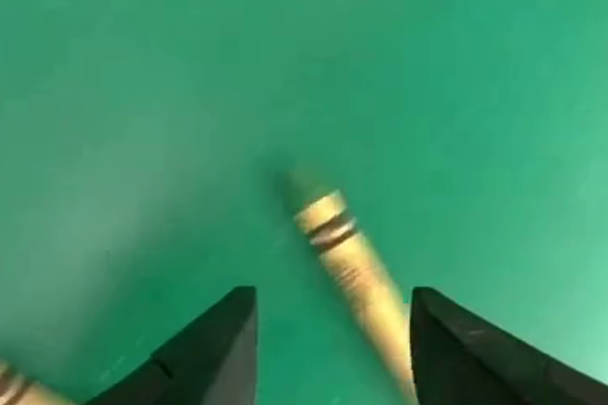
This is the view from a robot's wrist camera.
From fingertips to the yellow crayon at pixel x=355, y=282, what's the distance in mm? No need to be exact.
The yellow crayon at pixel x=355, y=282 sits 33 mm from the gripper's fingertips.
